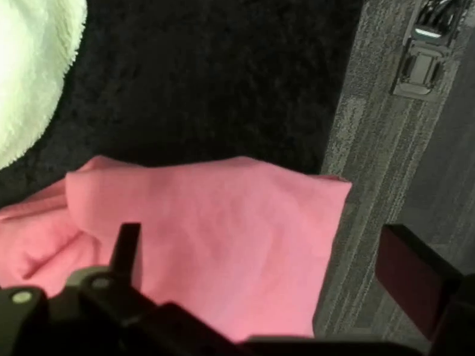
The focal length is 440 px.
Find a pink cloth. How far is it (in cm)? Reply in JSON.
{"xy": [236, 215], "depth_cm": 21.9}
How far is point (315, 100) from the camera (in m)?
0.257
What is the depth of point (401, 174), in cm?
141.2
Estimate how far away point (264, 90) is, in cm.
24.9
